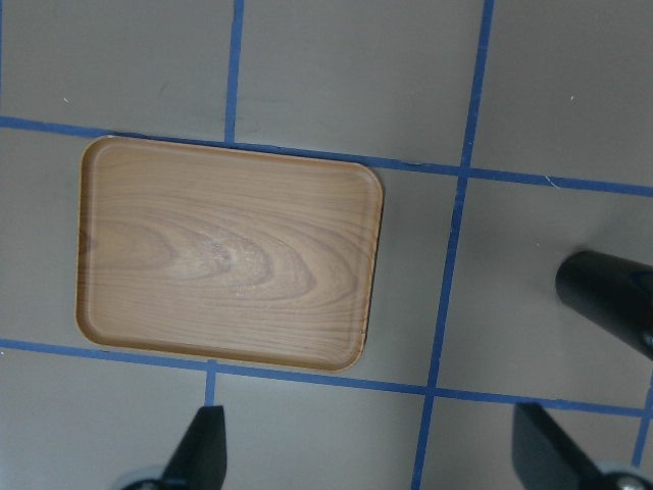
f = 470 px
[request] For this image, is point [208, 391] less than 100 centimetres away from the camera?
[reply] yes
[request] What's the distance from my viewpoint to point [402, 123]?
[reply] approx. 48.3 centimetres
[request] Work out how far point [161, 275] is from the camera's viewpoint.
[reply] approx. 51.0 centimetres
